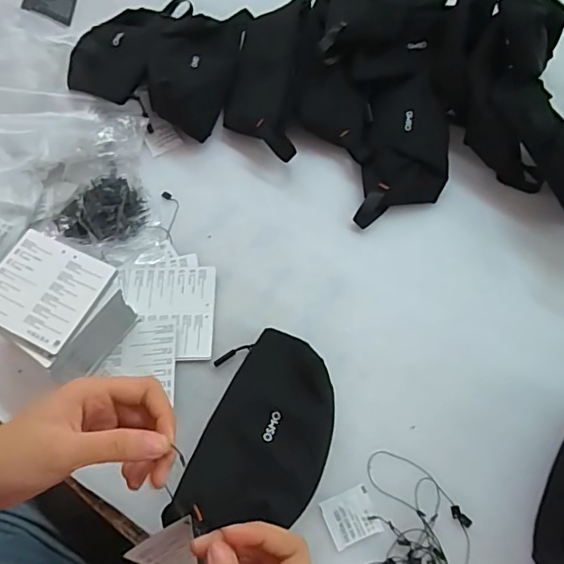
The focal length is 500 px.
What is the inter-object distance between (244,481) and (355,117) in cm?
42.1

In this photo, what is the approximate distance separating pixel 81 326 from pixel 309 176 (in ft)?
1.001

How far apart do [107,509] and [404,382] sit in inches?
11.46

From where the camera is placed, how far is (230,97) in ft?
1.992

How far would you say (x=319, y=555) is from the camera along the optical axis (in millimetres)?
406

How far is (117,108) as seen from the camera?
1.890ft

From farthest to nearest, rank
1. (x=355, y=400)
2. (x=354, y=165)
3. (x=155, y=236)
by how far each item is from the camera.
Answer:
(x=354, y=165) > (x=155, y=236) > (x=355, y=400)

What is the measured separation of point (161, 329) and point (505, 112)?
432 mm

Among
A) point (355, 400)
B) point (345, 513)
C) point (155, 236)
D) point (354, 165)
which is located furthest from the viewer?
point (354, 165)

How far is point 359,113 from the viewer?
59.3 centimetres

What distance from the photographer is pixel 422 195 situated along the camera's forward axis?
56.9cm

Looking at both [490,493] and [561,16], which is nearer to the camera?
[490,493]

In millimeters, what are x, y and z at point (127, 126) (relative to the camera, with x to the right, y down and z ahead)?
(-163, -164, 530)

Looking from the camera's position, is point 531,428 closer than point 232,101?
Yes

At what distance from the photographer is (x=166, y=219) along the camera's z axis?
1.827 feet

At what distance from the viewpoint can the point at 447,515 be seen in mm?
420

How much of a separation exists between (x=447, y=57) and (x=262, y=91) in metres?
0.224

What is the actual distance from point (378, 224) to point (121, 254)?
28.1cm

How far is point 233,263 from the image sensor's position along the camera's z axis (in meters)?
0.539

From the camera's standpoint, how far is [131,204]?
54.0 centimetres

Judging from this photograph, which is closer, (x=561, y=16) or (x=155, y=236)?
(x=155, y=236)

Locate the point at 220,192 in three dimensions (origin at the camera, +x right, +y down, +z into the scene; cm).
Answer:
(-7.0, -10.2, 57.5)

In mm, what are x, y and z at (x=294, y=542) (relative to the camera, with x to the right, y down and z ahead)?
(7, 149, 281)
